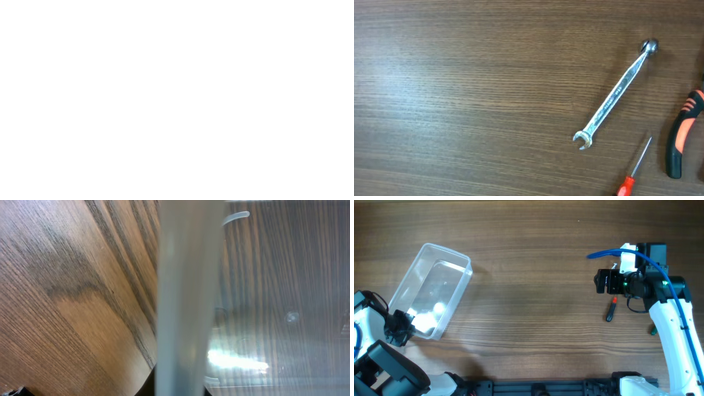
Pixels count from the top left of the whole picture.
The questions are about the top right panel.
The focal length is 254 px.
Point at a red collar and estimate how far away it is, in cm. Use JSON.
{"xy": [625, 188], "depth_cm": 25.4}
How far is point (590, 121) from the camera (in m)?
0.27
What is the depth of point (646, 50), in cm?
24.0
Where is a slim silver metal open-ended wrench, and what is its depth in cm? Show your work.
Location: (616, 92)
Edge pixels: (583, 139), (655, 42)
Apparent size = sqrt((655 - 583)**2 + (139 - 42)**2) = 121 px
Physical size ~ 11.7 cm
Distance = focal length * physical size / apparent size = 254 * 11.7 / 121 = 24.6 cm
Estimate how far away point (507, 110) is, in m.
0.29
